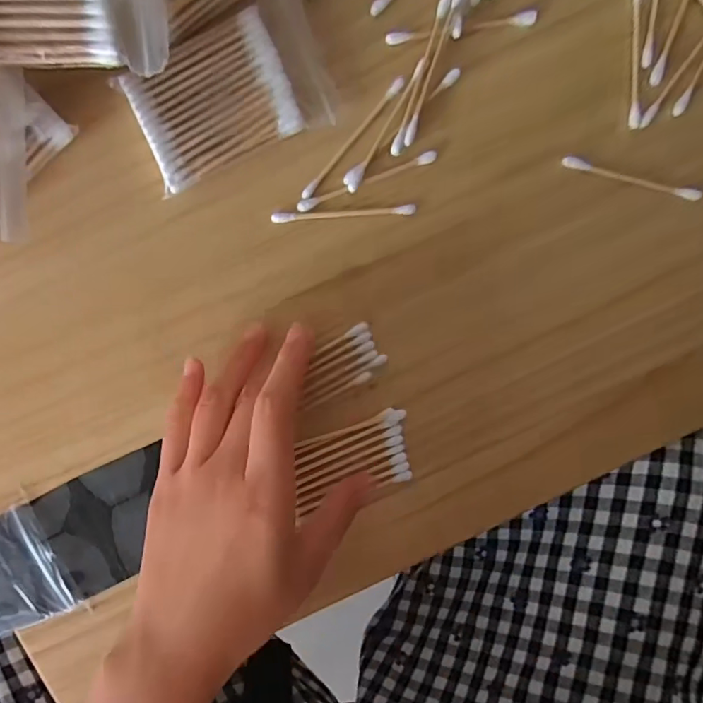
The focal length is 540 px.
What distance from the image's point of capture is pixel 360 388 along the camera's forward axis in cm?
28.7

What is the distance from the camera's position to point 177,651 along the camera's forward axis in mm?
199

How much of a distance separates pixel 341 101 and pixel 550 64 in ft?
0.341

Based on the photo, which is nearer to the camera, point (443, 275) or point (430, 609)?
point (443, 275)

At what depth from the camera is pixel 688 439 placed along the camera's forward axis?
330 mm

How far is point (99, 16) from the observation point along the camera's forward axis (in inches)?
8.43

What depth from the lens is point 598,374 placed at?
1.059ft

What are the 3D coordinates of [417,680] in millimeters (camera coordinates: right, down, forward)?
(43, 218, 335)

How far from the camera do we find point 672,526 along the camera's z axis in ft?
1.040

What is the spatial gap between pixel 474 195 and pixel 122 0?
0.592 feet

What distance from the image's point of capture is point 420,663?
1.123 ft

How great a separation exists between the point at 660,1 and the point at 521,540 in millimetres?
293

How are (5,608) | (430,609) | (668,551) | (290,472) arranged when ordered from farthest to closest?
(430,609), (668,551), (5,608), (290,472)

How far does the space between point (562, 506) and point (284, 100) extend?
0.911ft

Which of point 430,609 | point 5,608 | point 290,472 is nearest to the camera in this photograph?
point 290,472

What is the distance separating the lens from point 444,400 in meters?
0.305

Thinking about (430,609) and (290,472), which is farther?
(430,609)

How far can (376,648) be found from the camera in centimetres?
35.1

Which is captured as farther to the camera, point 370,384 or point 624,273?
point 624,273

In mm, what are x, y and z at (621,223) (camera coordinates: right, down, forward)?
(136, -61, 324)

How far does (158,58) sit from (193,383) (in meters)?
0.132

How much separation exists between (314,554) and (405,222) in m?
0.173

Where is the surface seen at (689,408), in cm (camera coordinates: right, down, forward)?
(18.2, 3.6, 32.9)
